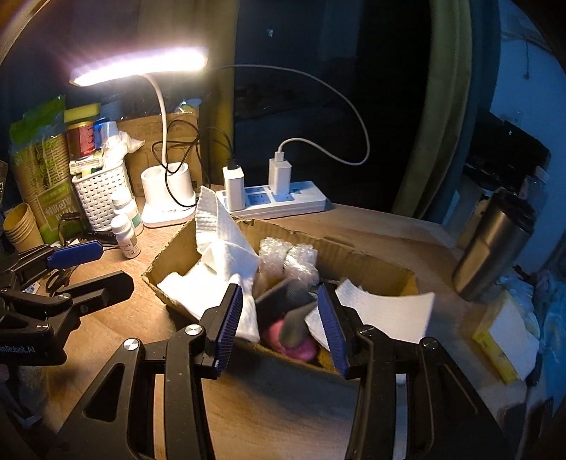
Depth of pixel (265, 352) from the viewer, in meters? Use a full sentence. Seen from the camera, pixel (265, 352) lies at a depth of 0.148 m.
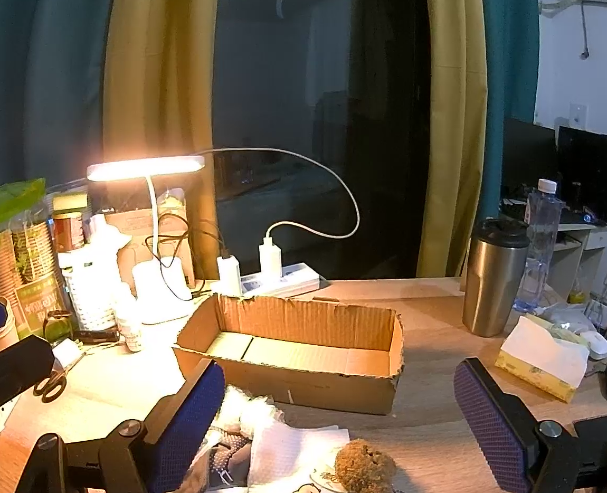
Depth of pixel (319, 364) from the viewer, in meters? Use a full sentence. Seen from the camera, pixel (319, 364) lies at a depth of 0.399 m.
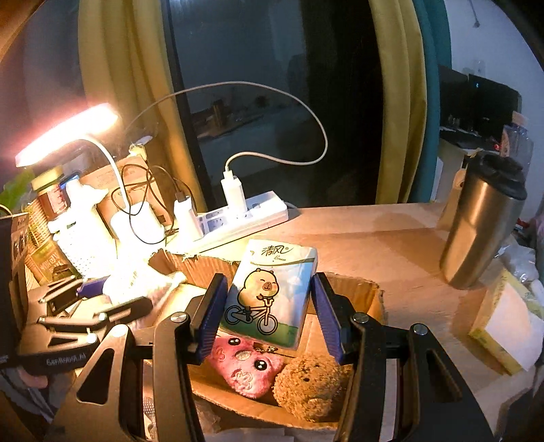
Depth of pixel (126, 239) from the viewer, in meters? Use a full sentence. Seen from the camera, pixel (126, 239) lies at a depth of 0.328 m.
